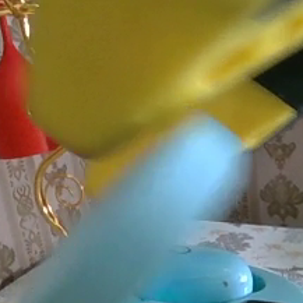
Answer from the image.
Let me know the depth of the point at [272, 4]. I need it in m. 0.064 metres
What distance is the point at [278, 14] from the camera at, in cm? 6.8 centimetres
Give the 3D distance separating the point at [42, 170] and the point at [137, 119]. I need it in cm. 48.2 centimetres
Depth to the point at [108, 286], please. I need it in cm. 6.0 centimetres
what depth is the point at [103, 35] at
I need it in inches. 2.9 inches
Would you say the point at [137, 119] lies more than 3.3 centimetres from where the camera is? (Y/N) Y
